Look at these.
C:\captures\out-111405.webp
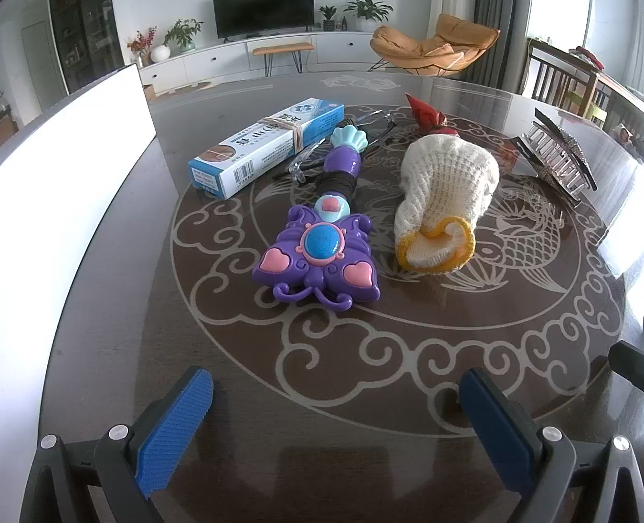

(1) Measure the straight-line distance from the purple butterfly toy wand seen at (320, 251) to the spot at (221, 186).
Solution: 3.8 inches.
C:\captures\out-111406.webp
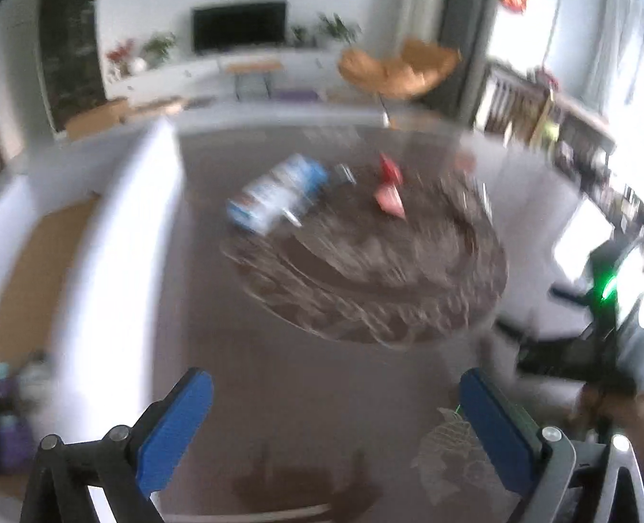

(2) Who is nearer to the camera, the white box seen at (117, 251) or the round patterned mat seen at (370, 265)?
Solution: The white box.
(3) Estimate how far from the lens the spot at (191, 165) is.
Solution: 18.1 inches.
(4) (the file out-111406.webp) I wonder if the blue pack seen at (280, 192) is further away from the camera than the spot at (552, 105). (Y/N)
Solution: N.
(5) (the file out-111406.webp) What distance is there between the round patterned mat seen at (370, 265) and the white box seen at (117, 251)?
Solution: 10.1 inches.
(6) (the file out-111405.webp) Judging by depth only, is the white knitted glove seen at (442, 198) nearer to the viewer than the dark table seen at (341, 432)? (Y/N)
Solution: N.
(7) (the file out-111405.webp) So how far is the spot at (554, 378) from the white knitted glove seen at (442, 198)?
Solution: 4.3 inches.
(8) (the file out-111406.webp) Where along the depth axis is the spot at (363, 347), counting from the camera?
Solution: 10.0 inches.
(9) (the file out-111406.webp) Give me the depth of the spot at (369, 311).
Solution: 11.1 inches.
